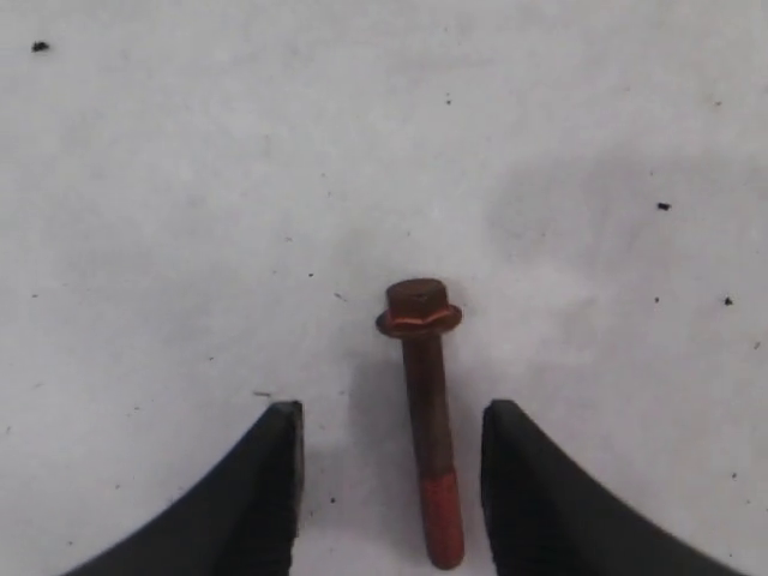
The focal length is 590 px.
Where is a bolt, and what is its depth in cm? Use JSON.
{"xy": [420, 312], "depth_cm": 12.9}
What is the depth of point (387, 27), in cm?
13.6
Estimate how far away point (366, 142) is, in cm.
14.1
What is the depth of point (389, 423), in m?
0.155
